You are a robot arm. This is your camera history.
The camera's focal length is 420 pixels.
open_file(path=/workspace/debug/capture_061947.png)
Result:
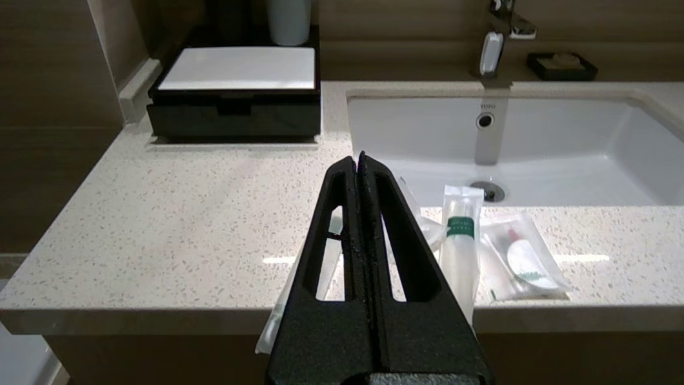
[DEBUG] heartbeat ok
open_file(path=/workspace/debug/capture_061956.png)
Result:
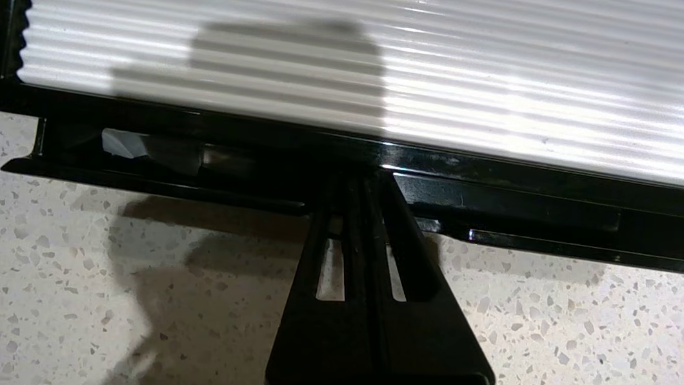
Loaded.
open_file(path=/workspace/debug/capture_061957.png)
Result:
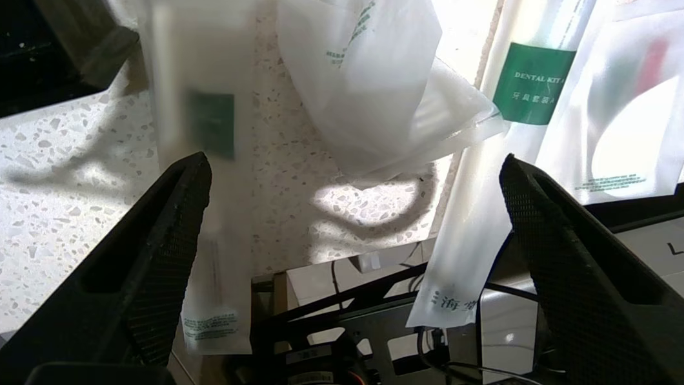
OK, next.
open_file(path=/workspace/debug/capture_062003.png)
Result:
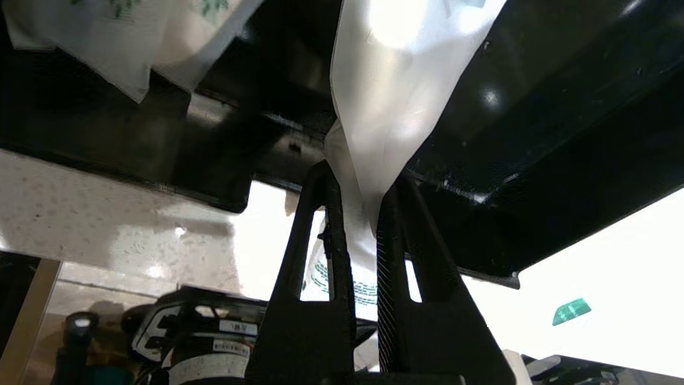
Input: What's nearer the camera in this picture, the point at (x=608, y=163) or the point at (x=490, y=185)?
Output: It looks like the point at (x=608, y=163) is nearer.
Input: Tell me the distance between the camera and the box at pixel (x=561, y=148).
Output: I'd say 17.6 cm.
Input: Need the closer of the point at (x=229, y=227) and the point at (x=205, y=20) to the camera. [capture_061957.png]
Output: The point at (x=205, y=20) sits closer.
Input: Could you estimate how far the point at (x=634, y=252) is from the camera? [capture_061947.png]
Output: The camera is 42.0 cm from the point at (x=634, y=252).
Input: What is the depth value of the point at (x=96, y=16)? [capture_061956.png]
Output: I'd say 10.4 cm.
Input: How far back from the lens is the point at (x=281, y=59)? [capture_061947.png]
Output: Estimated at 62.2 cm.
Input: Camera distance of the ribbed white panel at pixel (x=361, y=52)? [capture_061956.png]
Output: Maybe 10.7 cm.
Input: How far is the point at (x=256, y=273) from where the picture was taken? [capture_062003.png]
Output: Maybe 22.4 cm.
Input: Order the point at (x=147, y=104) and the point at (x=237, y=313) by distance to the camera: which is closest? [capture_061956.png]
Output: It looks like the point at (x=147, y=104) is nearer.
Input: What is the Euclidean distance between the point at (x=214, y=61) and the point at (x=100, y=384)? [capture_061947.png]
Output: Straight line: 43.9 cm.
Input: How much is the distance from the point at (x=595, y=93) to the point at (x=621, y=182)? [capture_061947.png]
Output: Just about 15.7 cm.
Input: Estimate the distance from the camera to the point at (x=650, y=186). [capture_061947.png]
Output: 68.1 cm from the camera.
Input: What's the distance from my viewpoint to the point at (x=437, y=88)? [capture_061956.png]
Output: Roughly 10.9 cm.
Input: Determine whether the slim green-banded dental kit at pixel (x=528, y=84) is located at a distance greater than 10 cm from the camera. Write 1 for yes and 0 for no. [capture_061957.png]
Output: 1
